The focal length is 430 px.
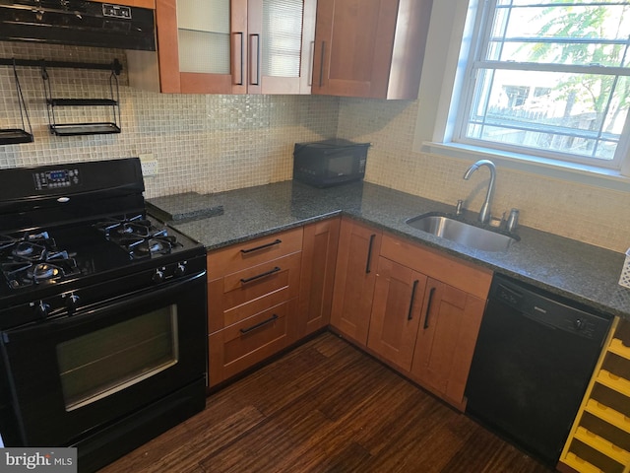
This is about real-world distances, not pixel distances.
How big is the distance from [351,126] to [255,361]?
5.39ft

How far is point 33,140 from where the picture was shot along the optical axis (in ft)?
5.69

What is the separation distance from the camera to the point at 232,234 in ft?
6.20

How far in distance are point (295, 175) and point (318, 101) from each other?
1.65ft

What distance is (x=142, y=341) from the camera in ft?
5.54

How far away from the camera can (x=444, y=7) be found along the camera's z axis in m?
2.29

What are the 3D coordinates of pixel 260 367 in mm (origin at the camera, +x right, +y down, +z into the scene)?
(-296, 708, 2334)

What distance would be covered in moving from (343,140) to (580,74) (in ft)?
4.64

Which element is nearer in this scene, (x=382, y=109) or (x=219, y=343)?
(x=219, y=343)

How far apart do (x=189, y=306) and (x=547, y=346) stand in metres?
1.44

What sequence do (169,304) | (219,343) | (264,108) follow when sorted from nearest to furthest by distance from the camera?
(169,304) → (219,343) → (264,108)

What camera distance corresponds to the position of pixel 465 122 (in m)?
2.48

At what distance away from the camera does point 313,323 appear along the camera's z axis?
252cm

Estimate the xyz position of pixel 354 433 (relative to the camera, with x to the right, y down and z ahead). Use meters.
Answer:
(0.18, 0.91, 1.99)

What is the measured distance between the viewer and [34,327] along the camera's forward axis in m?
1.36

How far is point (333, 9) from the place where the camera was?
2191 millimetres

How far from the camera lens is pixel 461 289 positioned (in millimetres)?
1922

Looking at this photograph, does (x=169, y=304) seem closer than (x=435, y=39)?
Yes

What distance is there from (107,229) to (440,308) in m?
1.52

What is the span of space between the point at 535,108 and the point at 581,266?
2.95 feet

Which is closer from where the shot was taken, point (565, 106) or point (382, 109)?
point (565, 106)

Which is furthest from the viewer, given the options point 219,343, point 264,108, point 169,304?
point 264,108

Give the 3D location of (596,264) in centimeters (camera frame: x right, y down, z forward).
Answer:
(121, 12, 185)
